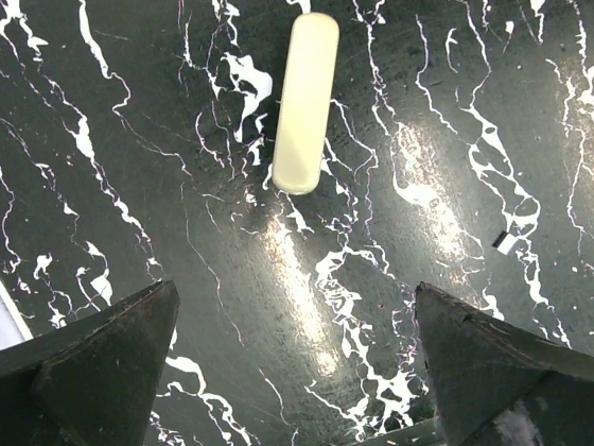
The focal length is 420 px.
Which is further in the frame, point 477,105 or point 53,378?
point 477,105

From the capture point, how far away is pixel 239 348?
319mm

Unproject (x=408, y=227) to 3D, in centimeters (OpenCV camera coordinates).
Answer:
(8.1, 0.4, 29.8)

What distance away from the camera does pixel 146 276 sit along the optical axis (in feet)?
1.020

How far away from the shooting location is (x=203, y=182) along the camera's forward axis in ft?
0.975

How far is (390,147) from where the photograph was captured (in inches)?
11.36

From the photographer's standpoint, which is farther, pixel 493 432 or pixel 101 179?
pixel 101 179

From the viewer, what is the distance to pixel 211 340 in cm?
31.8

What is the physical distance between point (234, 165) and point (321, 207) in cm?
6.9

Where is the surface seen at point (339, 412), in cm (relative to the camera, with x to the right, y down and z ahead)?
(3.5, 15.2, 32.6)

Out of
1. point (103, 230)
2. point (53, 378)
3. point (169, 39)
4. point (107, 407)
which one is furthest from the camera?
point (103, 230)

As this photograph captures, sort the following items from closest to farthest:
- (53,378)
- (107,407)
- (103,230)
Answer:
(53,378) → (107,407) → (103,230)

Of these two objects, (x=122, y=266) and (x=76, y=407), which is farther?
(x=122, y=266)

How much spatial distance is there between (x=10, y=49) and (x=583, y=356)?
0.358m

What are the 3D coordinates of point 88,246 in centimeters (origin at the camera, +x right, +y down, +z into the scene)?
(-15.6, 1.8, 30.9)

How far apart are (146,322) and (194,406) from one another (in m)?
0.245

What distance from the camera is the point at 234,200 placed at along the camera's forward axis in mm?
299

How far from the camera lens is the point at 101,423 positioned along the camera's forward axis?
9.1 cm

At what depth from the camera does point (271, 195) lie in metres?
0.297

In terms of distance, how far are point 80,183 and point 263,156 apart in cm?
13.5

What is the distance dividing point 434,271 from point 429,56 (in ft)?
0.488

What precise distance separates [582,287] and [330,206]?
0.646 ft

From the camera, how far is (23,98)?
0.291 metres
